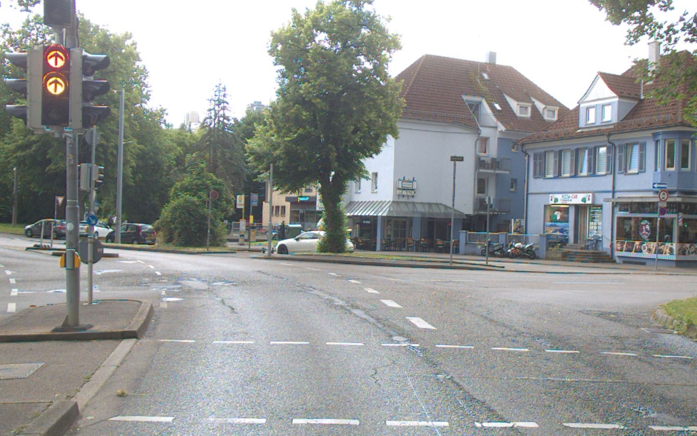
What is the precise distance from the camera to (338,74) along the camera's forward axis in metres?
33.3

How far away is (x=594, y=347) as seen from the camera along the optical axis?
10.7 m

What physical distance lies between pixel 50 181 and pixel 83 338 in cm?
6598

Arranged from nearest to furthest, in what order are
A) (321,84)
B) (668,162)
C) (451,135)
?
(321,84) → (668,162) → (451,135)

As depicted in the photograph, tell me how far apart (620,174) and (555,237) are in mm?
6806

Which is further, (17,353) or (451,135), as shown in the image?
(451,135)

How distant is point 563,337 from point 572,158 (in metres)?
40.5

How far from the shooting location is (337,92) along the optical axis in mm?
33390

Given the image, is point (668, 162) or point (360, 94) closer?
point (360, 94)

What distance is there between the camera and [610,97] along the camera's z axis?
47887mm

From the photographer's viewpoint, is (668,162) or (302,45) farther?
(668,162)

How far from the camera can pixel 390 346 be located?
1025cm

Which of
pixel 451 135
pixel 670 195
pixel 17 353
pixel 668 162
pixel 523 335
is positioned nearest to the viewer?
pixel 17 353

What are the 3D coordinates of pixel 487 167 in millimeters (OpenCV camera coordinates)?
(10329, -3541, 60051)

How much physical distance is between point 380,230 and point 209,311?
44.6 meters

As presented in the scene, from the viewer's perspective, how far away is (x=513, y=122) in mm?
60653

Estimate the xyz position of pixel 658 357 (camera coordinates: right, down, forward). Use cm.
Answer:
(389, 167, 1007)

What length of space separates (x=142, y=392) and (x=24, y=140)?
236 feet

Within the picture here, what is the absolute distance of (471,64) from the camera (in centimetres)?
6499

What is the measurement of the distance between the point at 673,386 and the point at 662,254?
3799 centimetres

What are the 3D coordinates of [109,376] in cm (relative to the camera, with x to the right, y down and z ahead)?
(-223, 141, 773)

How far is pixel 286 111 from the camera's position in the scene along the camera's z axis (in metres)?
35.3

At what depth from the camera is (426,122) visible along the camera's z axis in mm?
56924
